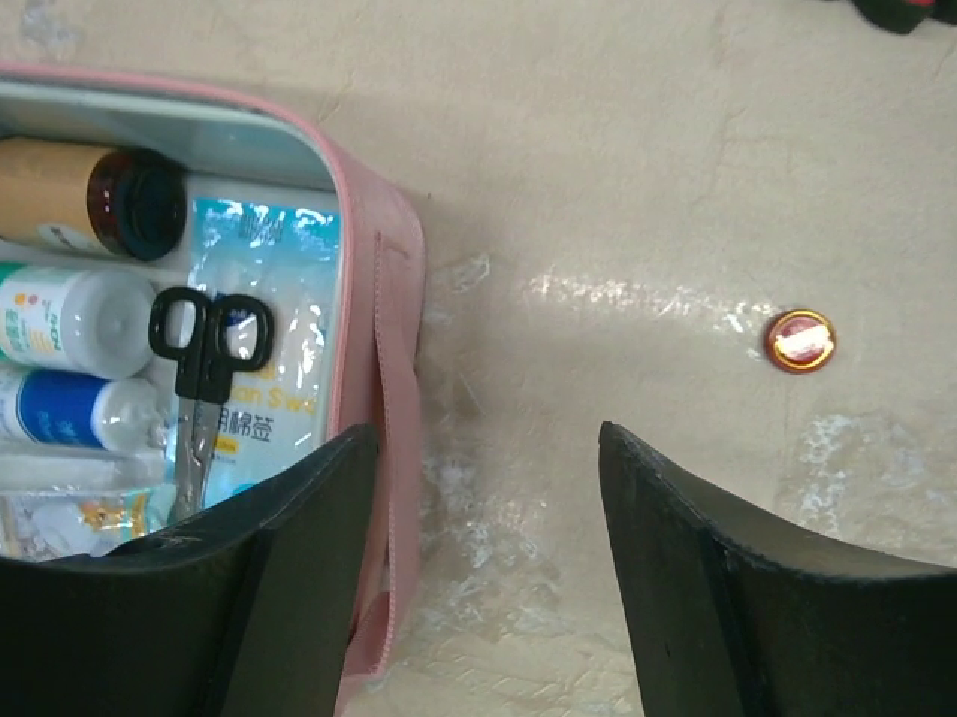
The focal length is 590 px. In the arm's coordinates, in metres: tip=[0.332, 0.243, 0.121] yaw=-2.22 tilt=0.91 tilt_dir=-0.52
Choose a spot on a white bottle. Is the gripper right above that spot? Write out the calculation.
White bottle: at (68, 317)
Spot straight below the gripper: (525, 415)
Offset right in the picture ~ -0.170 m
Offset up in the picture ~ 0.039 m
Picture right, in the arm's axes = (cos(yaw), sin(yaw)) = (cos(-2.22), sin(-2.22)) = (-0.605, -0.797)
Picture up, in the arm's axes = (-sin(yaw), cos(yaw)) = (0.797, -0.605)
Move = offset right * picture right + offset up * picture up = -0.170 * (-0.605, -0.797) + 0.039 * (0.797, -0.605) = (0.134, 0.112) m
New position = tip + move = (0.332, 0.243) + (0.134, 0.112) = (0.466, 0.355) m
Distance to move = sqrt(0.134**2 + 0.112**2) = 0.175 m
Lined up (within 0.02 m)? 0.175 >= 0.02, so no
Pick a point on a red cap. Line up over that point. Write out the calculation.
Red cap: at (797, 339)
Spot straight below the gripper: (525, 415)
Offset right in the picture ~ 0.109 m
Offset up in the picture ~ 0.032 m
Picture right, in the arm's axes = (cos(yaw), sin(yaw)) = (cos(-2.22), sin(-2.22)) = (-0.605, -0.797)
Picture up, in the arm's axes = (-sin(yaw), cos(yaw)) = (0.797, -0.605)
Move = offset right * picture right + offset up * picture up = 0.109 * (-0.605, -0.797) + 0.032 * (0.797, -0.605) = (-0.040, -0.106) m
New position = tip + move = (0.332, 0.243) + (-0.040, -0.106) = (0.292, 0.137) m
Distance to move = sqrt((-0.040)**2 + (-0.106)**2) = 0.113 m
Lined up already (within 0.02 m)? 0.113 >= 0.02, so no
